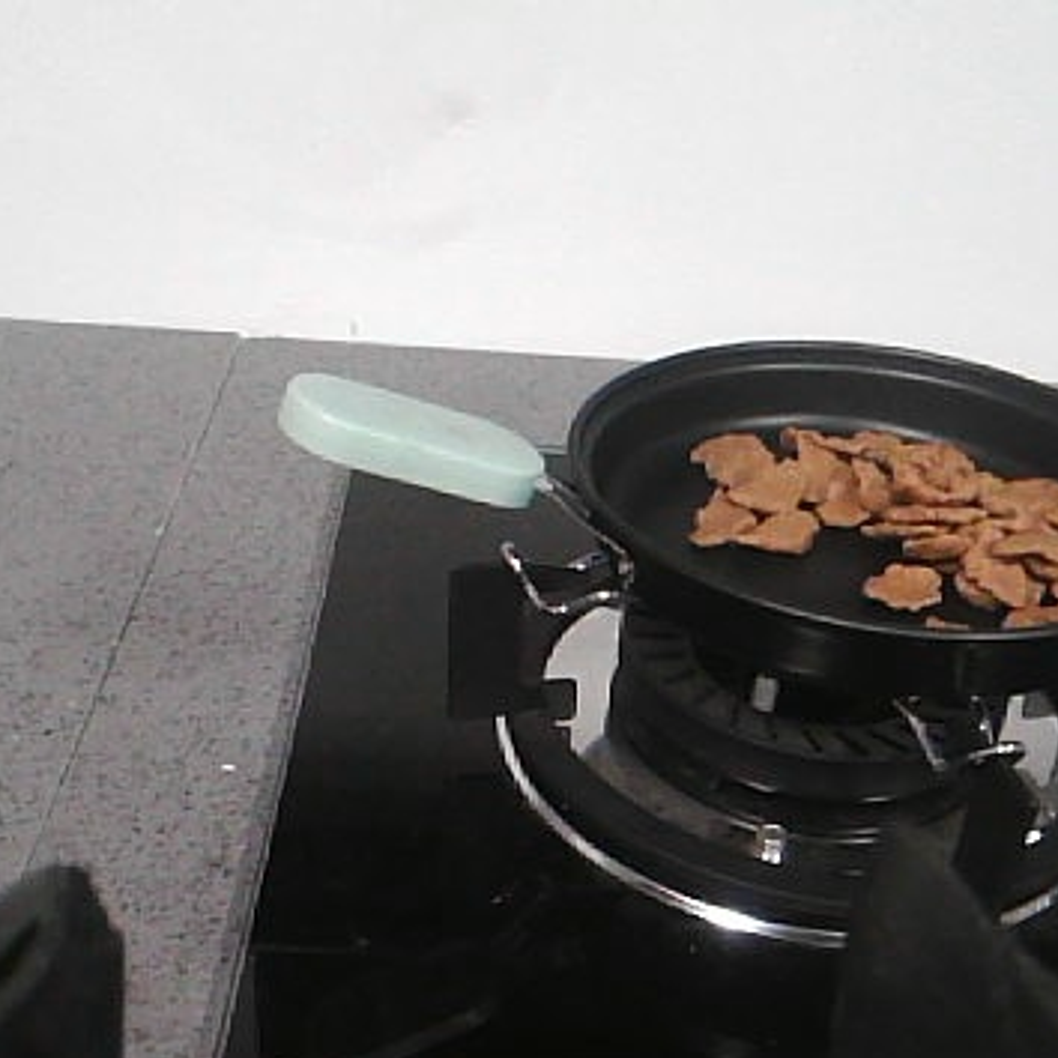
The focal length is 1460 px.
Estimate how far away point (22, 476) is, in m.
0.54
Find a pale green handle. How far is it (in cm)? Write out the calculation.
Location: (357, 425)
Endpoints: (283, 405), (543, 475)
Size in the image = sqrt((543 - 283)**2 + (475 - 405)**2) = 269 px
True size ~ 6.3 cm
Distance = focal length * true size / size in the image = 1460 * 6.3 / 269 = 34.2 cm
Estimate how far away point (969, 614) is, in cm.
37.3
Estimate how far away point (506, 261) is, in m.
0.63
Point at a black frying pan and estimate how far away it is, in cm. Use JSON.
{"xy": [790, 614], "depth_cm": 32.8}
